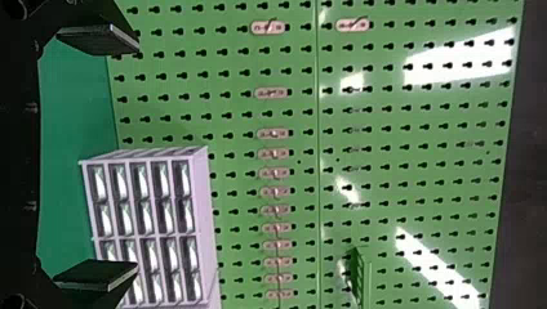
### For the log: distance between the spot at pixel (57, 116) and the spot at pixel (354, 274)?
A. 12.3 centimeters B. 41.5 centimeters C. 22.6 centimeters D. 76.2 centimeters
D. 76.2 centimeters

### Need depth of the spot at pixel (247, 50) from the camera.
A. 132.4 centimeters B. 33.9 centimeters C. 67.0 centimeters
C. 67.0 centimeters

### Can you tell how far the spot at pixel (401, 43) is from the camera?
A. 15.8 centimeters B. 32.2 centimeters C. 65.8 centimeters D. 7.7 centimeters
C. 65.8 centimeters

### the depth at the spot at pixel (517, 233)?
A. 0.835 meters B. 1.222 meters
A. 0.835 meters

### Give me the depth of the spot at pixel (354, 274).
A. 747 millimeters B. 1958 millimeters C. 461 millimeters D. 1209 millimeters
A. 747 millimeters

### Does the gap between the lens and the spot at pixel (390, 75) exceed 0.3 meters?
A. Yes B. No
A. Yes

